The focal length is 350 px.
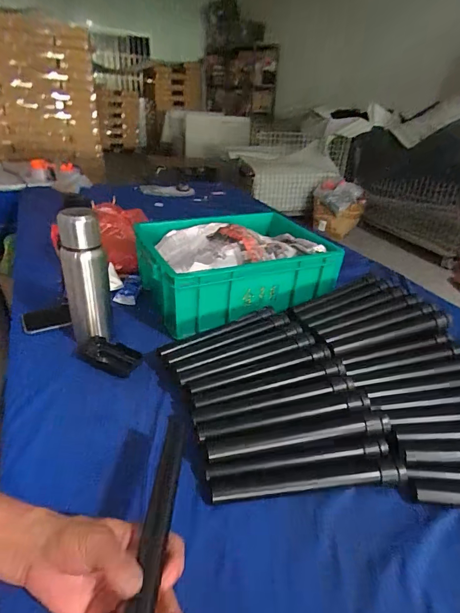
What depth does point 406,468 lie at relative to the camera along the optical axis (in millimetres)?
440

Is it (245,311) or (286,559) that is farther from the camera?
(245,311)

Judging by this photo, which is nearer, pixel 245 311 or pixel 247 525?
pixel 247 525

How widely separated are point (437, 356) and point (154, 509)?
51.7 cm

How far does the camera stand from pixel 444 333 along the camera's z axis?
0.630m

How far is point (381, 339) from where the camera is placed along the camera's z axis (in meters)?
0.610

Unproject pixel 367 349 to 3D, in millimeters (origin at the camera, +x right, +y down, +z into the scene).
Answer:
(236, 75, 596)

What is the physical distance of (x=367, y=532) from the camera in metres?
0.390

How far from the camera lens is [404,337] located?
2.018ft

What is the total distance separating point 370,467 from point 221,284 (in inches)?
14.83

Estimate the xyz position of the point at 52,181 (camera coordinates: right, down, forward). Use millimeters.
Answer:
(-786, -551, 1531)

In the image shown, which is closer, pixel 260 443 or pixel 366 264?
pixel 260 443

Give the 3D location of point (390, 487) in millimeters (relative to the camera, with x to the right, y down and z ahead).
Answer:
(201, 227, 434)

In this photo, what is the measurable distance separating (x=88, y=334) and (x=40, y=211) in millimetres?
1021

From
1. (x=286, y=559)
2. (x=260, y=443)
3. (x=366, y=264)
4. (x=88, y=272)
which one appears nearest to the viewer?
(x=286, y=559)

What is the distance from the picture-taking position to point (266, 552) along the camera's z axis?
37.2 centimetres

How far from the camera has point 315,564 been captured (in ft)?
1.183

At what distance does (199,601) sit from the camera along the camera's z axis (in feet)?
1.139

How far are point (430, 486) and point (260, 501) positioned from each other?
0.214 m

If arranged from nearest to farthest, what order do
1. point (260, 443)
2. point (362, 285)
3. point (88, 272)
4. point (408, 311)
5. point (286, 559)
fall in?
point (286, 559), point (260, 443), point (88, 272), point (408, 311), point (362, 285)

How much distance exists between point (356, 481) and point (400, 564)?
88mm

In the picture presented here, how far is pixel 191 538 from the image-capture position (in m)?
0.381

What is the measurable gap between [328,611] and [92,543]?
0.232 metres
